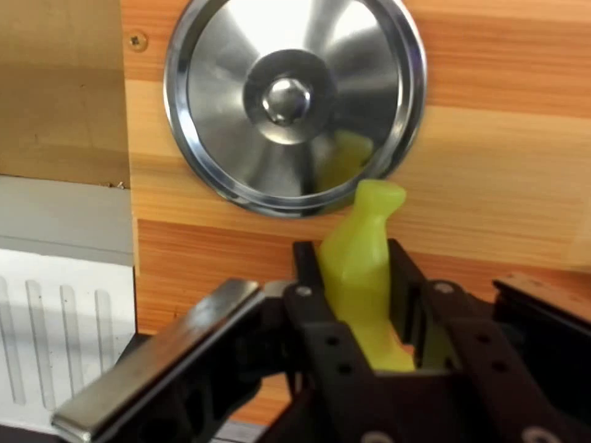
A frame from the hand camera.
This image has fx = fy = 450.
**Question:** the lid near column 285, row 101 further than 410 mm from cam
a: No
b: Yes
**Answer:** a

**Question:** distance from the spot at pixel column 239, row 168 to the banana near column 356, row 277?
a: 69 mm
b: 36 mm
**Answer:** a

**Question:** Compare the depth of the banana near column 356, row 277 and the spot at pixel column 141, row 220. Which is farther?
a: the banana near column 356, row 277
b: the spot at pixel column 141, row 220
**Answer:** b

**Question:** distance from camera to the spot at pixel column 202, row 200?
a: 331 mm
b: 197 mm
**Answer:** b

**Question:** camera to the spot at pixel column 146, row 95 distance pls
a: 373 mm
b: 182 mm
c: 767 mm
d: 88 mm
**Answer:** b

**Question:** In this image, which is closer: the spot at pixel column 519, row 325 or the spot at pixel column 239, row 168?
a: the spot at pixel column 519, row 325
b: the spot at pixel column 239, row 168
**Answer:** a

